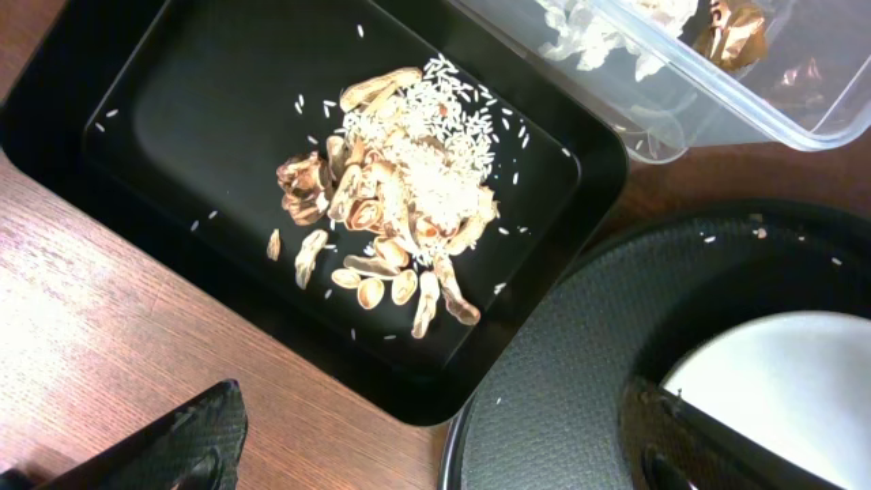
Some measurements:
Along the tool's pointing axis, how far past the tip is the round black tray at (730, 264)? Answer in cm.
16.9
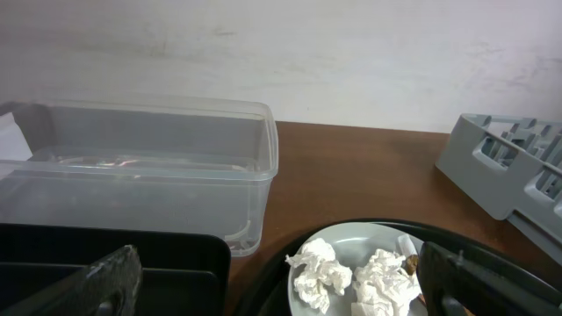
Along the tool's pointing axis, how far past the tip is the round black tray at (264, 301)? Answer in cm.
10.5
